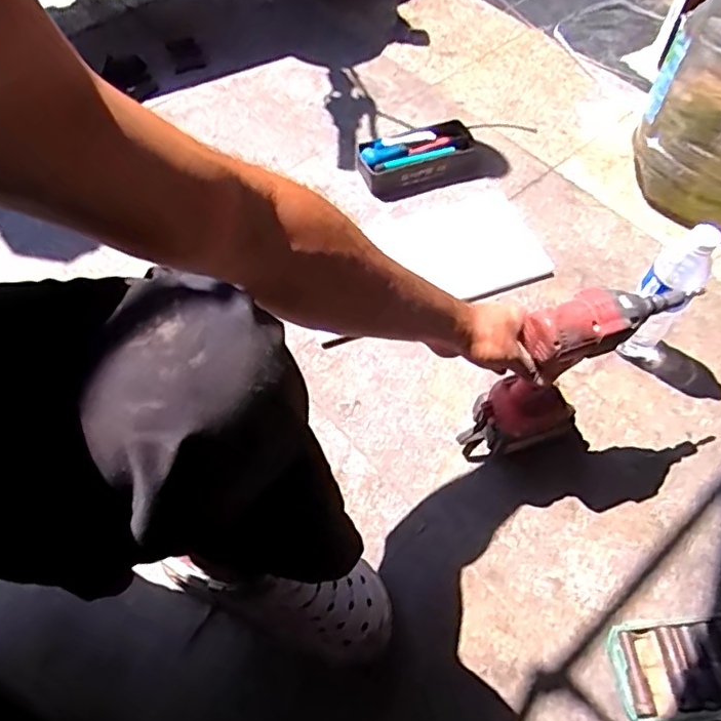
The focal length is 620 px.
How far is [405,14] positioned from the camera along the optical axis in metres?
1.283

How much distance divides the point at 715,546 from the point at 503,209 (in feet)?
1.890

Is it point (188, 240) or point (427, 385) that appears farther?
point (427, 385)

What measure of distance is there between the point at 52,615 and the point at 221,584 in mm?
196

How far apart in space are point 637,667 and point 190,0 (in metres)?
1.396

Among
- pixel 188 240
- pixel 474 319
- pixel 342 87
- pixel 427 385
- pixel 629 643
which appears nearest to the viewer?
pixel 188 240

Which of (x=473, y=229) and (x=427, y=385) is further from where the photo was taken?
(x=473, y=229)

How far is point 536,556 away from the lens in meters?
0.747

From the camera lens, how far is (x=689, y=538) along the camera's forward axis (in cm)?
76.1

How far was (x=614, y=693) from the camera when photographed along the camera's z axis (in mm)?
669

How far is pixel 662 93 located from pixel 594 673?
0.826 metres

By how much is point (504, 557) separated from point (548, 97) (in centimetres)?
89.5

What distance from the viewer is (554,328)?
60.5 centimetres

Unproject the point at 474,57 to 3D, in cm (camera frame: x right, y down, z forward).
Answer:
(21.6, -57.5, 117.3)

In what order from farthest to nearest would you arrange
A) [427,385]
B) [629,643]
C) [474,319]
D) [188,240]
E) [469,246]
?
[469,246] → [427,385] → [629,643] → [474,319] → [188,240]

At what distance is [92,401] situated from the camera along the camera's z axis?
0.803 ft

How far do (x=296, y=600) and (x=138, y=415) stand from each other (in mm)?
459

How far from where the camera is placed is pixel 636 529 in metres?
0.764

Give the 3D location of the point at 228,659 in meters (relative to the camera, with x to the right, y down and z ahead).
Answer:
(-0.145, 0.329, 0.687)

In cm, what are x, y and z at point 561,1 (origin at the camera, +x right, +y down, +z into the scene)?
(42.1, -75.2, 129.3)

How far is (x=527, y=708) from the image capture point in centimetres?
66.7

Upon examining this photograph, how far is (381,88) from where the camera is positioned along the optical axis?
3.792 ft

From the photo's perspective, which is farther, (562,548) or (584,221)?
(584,221)
